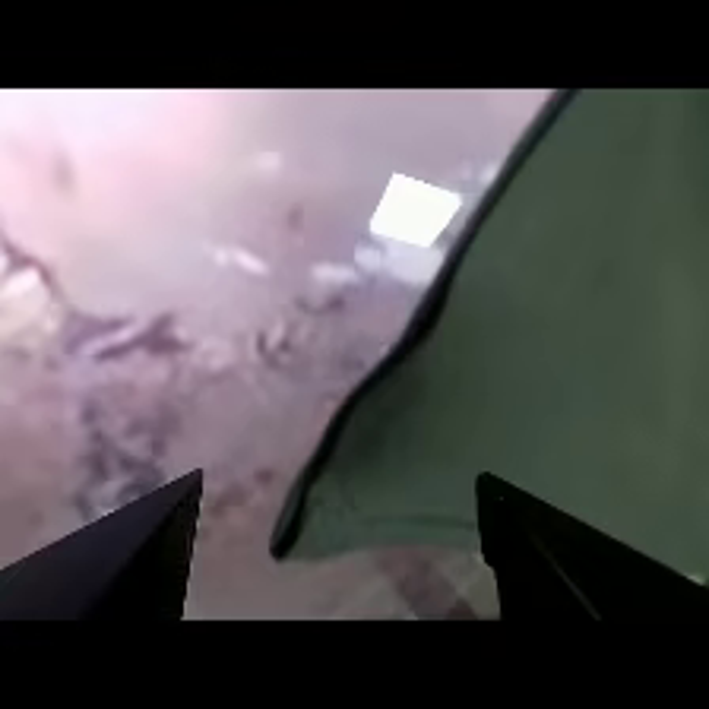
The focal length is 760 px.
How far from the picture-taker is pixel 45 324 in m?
0.16

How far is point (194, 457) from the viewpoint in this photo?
192 millimetres

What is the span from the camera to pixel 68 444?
17.3 centimetres

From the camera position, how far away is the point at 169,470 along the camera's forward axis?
7.48 inches

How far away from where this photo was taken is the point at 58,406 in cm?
16.7

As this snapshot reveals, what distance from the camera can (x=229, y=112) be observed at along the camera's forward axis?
0.493 feet

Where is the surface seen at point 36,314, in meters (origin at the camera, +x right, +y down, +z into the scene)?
(-0.060, -0.010, 0.154)

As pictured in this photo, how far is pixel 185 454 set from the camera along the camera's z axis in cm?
19.0

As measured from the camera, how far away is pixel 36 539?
0.598ft

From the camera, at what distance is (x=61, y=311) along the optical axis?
0.16m
